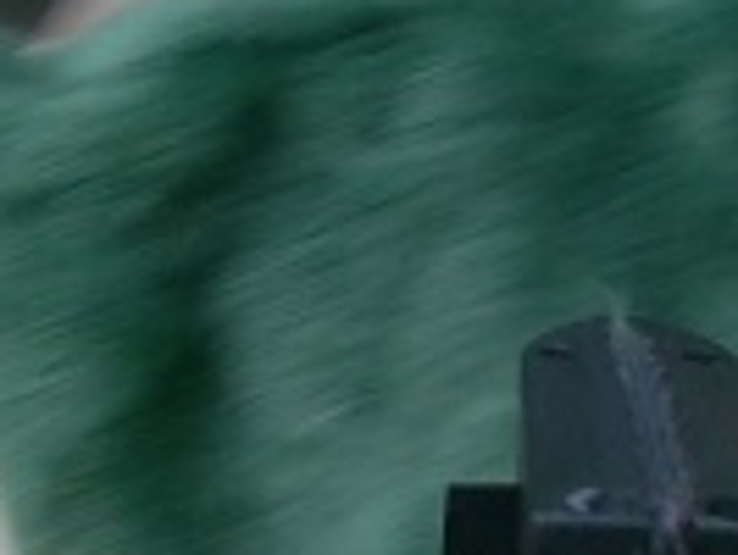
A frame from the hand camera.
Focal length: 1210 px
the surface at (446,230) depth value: 12.7cm
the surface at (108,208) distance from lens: 13.2cm
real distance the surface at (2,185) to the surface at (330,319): 3.7cm
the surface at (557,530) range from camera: 7.3cm
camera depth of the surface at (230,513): 13.2cm
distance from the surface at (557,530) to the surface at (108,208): 7.4cm
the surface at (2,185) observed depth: 13.3cm
